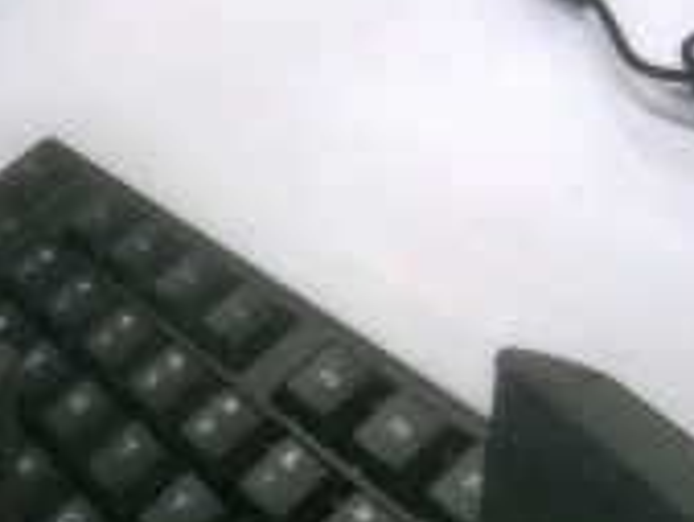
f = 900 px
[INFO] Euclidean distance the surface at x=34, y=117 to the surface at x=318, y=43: 102 mm
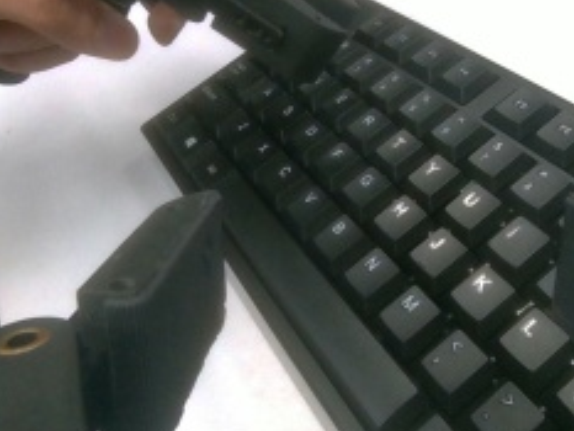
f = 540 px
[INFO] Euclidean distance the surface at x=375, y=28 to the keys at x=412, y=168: 85 mm
